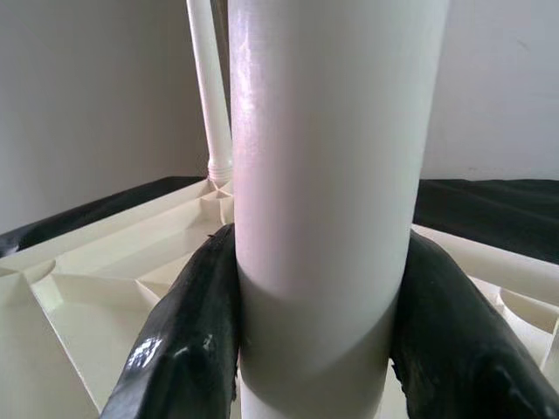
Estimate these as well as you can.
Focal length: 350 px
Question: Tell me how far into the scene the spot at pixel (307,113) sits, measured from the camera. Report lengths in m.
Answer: 0.057

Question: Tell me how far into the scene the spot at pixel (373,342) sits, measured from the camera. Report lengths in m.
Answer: 0.069

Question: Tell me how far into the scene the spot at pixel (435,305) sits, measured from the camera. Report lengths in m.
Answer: 0.061

